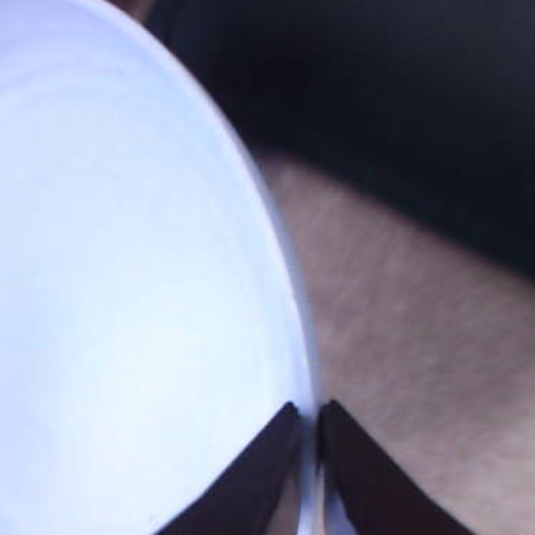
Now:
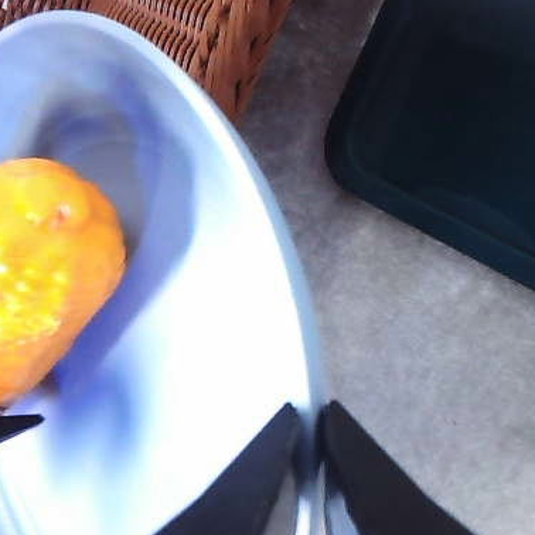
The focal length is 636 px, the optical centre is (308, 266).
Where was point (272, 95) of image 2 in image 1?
hidden
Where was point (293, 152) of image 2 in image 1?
hidden
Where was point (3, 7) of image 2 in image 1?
out of view
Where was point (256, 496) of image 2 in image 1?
on the gripper
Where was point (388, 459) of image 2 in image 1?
on the gripper
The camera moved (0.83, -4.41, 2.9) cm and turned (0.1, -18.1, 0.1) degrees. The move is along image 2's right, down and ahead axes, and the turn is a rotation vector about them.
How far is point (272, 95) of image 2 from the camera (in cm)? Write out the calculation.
Same point in image 1: hidden, so can't triangulate
Depth by eye ≈ 30.1 cm
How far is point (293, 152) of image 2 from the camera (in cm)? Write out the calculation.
Same point in image 1: hidden, so can't triangulate
Depth by eye ≈ 29.2 cm
